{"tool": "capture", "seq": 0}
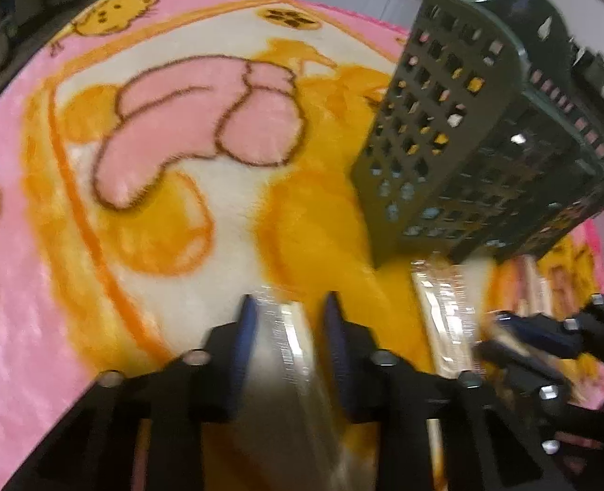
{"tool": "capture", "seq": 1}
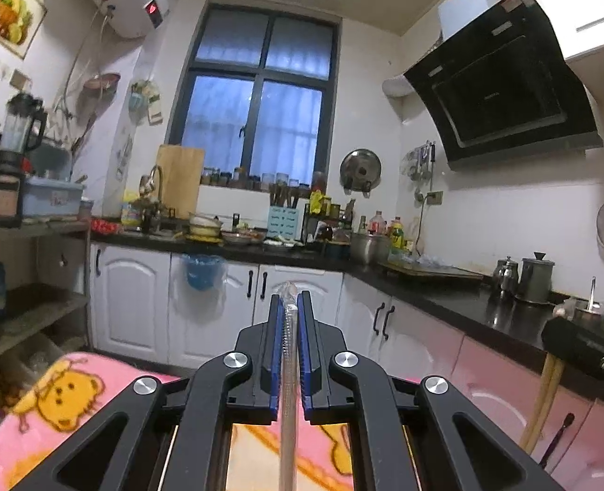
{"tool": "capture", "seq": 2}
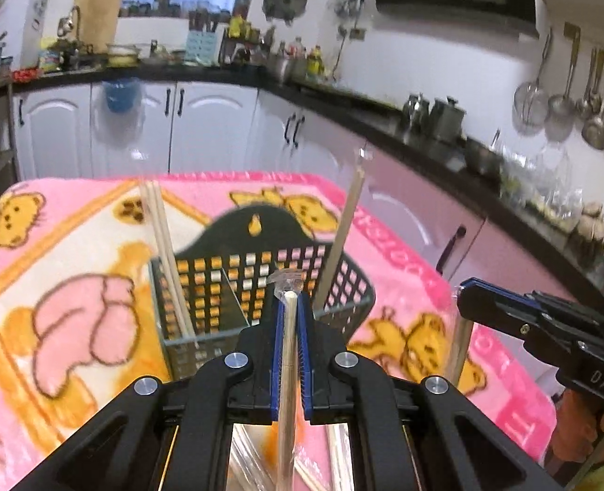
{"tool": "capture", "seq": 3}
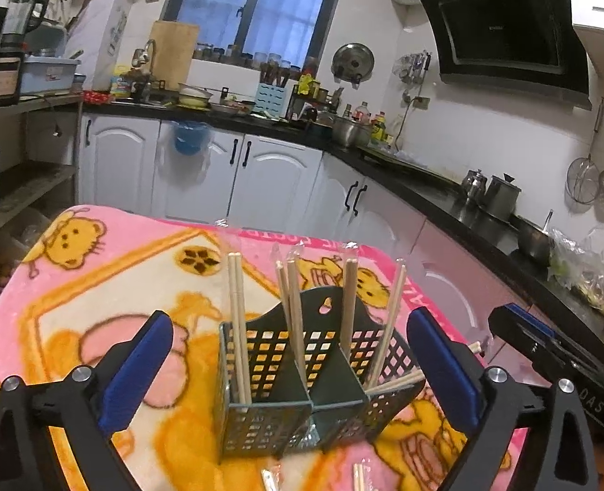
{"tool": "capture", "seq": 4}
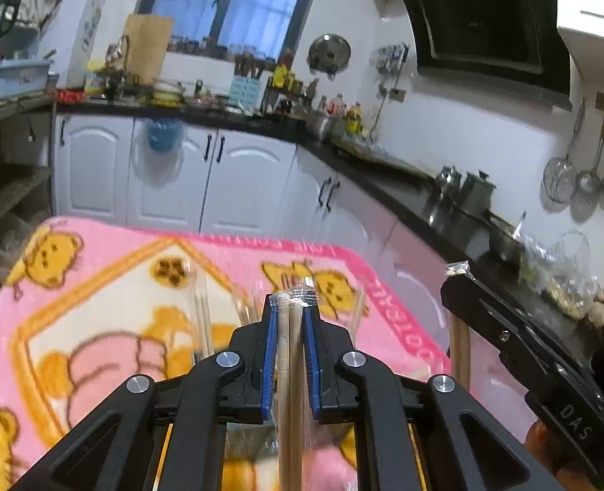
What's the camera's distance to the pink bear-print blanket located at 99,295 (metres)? 0.377
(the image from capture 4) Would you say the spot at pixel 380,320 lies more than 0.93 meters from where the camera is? no
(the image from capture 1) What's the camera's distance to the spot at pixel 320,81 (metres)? 1.978
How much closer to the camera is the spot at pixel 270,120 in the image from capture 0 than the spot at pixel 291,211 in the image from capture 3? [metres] 1.362
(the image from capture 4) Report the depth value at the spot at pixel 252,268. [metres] 0.588
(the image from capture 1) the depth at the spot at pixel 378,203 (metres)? 1.974
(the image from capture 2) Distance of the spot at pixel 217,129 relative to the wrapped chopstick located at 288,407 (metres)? 1.423
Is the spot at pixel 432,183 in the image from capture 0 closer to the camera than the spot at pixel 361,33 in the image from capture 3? yes
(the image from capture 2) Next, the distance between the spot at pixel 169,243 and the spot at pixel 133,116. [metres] 1.239
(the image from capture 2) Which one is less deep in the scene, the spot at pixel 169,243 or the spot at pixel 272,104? spot at pixel 169,243
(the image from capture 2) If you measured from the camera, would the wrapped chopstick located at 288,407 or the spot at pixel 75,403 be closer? wrapped chopstick located at 288,407
